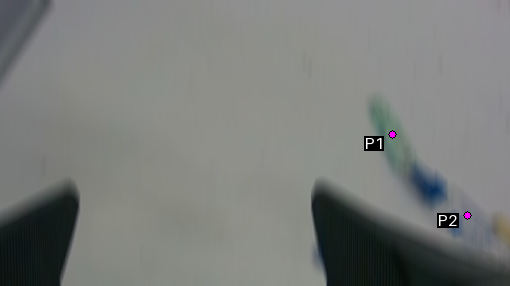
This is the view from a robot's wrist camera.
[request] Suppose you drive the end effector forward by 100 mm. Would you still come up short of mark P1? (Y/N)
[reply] Y
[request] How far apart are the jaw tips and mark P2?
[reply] 399 mm
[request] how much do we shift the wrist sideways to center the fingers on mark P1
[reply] right 217 mm
